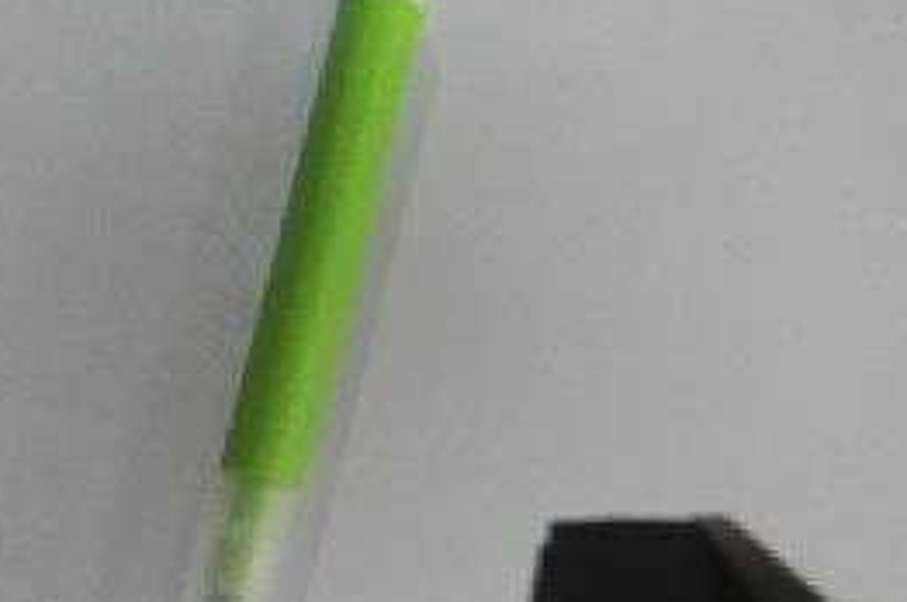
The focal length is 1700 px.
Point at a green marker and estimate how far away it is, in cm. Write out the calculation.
Pixel: (337, 198)
Opposite edges: (261, 314), (348, 336)
Span in pixels = √((348 - 261)² + (336 - 314)²) = 90 px
Actual span ≈ 1.6 cm
Distance from the camera = focal length · actual span / span in pixels = 1700 · 1.6 / 90 = 30.2 cm
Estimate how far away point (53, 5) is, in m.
0.329
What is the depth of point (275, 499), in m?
0.306
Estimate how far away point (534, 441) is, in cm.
30.5
